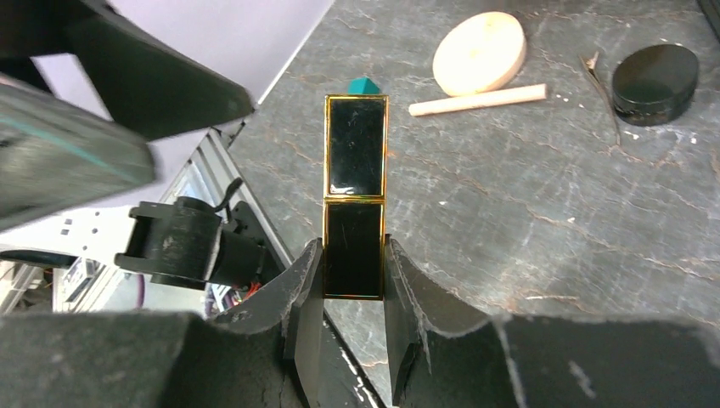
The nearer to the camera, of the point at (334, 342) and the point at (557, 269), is the point at (557, 269).
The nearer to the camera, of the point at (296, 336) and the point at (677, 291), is the point at (296, 336).
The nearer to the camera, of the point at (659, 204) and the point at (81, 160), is the point at (81, 160).
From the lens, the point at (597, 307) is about ten inches away.
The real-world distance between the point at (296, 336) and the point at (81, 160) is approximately three inches.
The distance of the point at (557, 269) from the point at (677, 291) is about three inches.
